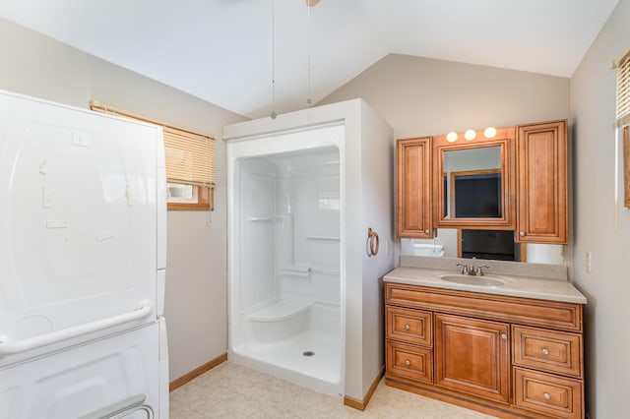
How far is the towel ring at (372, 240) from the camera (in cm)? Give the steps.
Opposite edges: (371, 227), (371, 256)
Real span ≈ 22.3 cm
Apparent span = 256 - 227 = 29 px
Focal length ≈ 310 px
Distance = focal length · real span / apparent span = 310 · 22.3 / 29 = 238.4 cm
